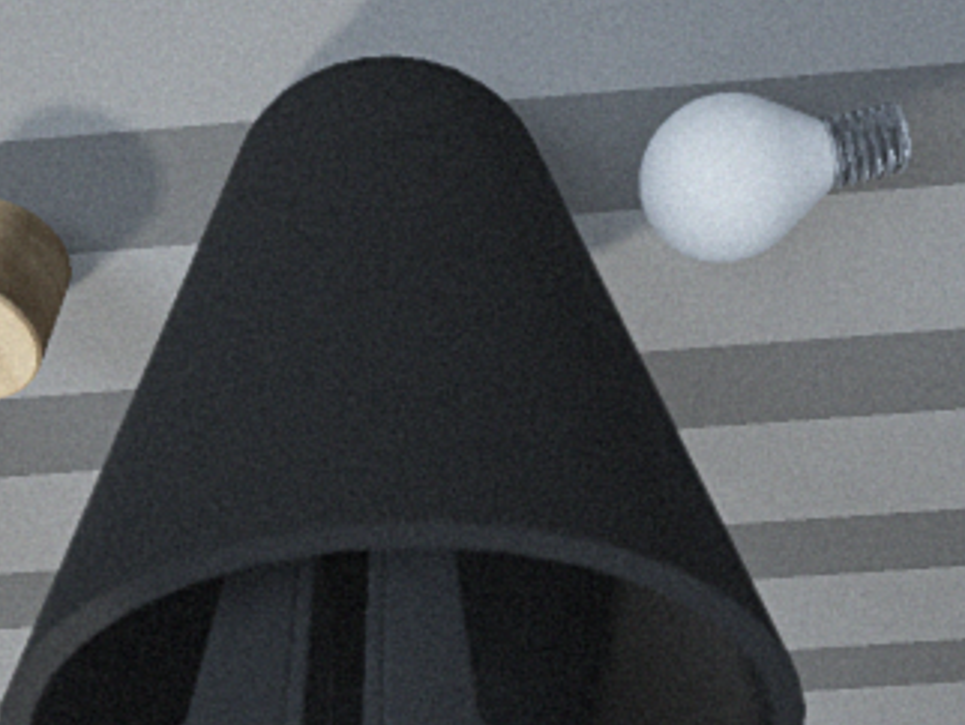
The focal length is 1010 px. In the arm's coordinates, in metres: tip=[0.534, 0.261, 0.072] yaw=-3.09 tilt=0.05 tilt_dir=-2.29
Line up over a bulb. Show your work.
Bulb: at (756, 169)
Going straight down, the gripper lands at: (358, 158)
Offset right in the picture ~ 0.062 m
Offset up in the picture ~ 0.006 m
Picture right, in the arm's axes = (cos(yaw), sin(yaw)) = (cos(-3.09), sin(-3.09)) = (-0.999, -0.052)
Picture up, in the arm's axes = (-sin(yaw), cos(yaw)) = (0.052, -0.999)
Move = offset right * picture right + offset up * picture up = 0.062 * (-0.999, -0.052) + 0.006 * (0.052, -0.999) = (-0.062, -0.009) m
Goal = tip + move = (0.534, 0.261) + (-0.062, -0.009) = (0.472, 0.252) m
Length of the move = sqrt((-0.062)**2 + (-0.009)**2) = 0.063 m
Already lined up (within 0.02 m)? 0.063 >= 0.02, so no
